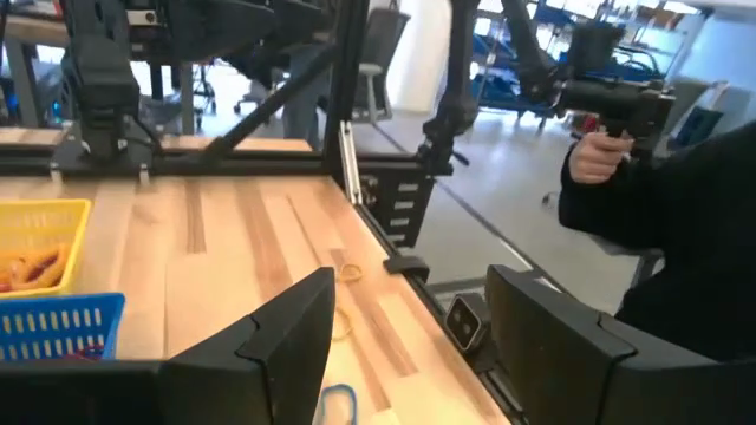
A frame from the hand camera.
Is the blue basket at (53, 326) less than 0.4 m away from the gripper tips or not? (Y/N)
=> Y.
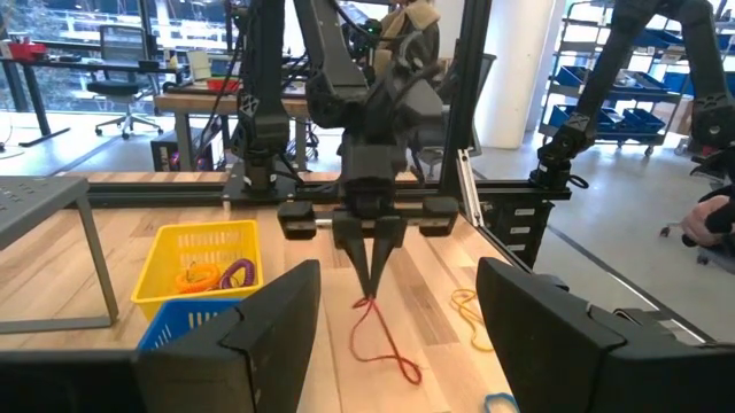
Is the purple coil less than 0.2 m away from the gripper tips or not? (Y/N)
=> N.
